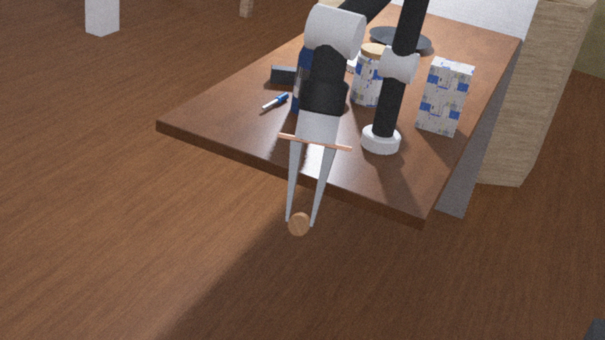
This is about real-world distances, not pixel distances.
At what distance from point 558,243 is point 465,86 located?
147.3cm

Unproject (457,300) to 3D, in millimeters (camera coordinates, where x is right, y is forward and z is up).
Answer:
(542, 2238, -457)

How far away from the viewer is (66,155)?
2649mm

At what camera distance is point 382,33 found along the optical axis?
6.786ft

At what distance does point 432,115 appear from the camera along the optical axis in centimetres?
149.4

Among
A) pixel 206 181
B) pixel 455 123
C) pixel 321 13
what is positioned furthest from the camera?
pixel 206 181

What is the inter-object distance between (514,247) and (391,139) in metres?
1.421

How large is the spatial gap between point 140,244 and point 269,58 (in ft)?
2.891

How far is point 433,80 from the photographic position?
1.456 meters

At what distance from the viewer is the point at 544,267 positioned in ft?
8.152

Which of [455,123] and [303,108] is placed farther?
[455,123]

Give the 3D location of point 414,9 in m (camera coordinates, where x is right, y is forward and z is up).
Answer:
(0.219, 1.250, 0.314)

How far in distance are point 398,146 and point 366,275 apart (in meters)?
0.989

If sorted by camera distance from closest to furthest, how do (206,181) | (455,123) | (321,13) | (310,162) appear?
(321,13)
(310,162)
(455,123)
(206,181)

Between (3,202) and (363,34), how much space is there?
6.111ft

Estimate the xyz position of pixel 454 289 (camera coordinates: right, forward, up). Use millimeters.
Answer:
(542, 2285, -428)

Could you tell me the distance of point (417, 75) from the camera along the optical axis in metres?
1.820

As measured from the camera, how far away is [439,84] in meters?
1.456

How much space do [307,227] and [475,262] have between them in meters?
1.679

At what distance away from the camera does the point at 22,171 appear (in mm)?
2504

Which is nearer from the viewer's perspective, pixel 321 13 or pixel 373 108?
pixel 321 13

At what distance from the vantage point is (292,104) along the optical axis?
4.884 ft
